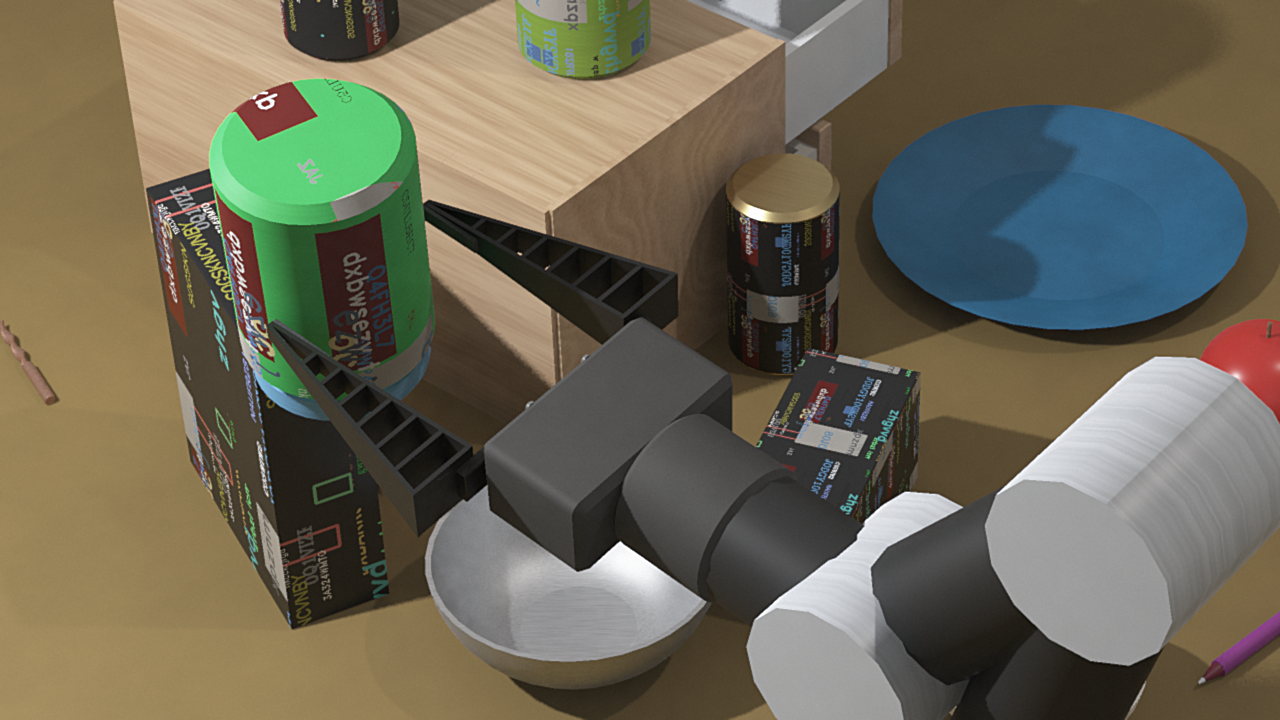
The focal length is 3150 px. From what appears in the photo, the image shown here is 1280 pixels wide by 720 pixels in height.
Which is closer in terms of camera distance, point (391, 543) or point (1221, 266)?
point (391, 543)

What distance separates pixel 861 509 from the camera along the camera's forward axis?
168.6cm

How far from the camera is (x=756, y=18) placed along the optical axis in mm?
2008

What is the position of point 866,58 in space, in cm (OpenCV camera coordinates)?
(14.0, -18.6, 194.2)

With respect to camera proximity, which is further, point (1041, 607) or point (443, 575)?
point (443, 575)

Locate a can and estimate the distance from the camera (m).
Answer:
(782,261), 1.819 m

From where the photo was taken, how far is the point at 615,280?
4.490ft

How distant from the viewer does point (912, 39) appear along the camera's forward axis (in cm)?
214.9

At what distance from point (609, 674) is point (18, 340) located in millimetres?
499

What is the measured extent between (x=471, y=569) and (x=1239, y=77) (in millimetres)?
692

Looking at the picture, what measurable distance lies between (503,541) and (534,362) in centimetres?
11.7

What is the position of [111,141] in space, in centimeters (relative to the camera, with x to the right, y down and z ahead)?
(-35.0, -14.5, 208.7)

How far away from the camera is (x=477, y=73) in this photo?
182.6 centimetres

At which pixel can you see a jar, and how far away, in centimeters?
(325, 234), 130.9 centimeters

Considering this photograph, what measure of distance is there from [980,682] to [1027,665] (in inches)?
1.57

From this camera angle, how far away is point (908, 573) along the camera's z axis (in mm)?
1182

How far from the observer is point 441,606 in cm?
165.5

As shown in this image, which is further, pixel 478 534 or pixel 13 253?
pixel 13 253

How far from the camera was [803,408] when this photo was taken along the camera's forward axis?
5.690ft
